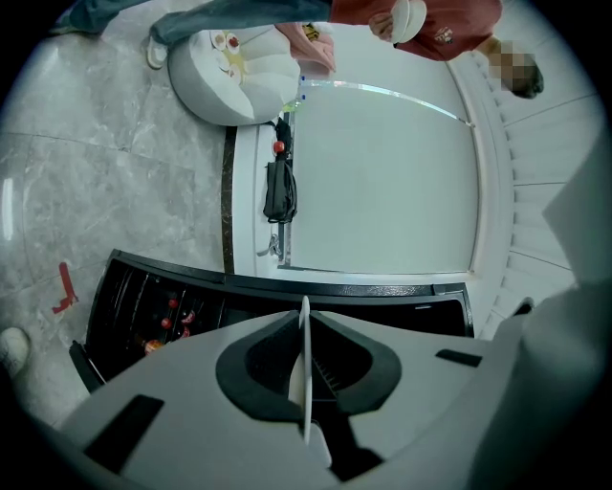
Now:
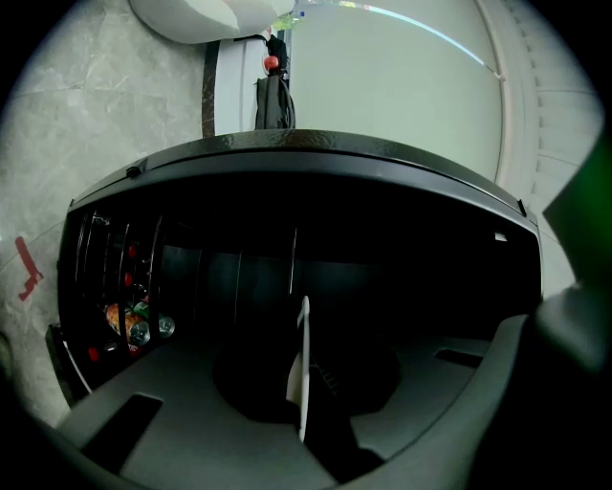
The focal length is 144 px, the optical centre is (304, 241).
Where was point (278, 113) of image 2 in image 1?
[283, 193]
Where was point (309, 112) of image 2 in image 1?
[309, 186]
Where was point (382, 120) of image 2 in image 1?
[367, 190]
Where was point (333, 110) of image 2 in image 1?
[327, 186]
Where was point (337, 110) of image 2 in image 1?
[330, 185]
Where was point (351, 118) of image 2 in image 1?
[341, 191]
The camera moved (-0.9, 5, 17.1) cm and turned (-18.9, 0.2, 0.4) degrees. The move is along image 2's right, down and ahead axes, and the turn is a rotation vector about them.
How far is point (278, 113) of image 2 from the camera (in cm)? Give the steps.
Match in image 1: (283, 193)
Lens distortion: too large to triangulate
Depth by eye ~ 56.1 cm
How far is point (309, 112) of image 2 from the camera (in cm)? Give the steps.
Match in image 1: (309, 186)
Lens distortion: too large to triangulate
Depth by eye ~ 70.5 cm
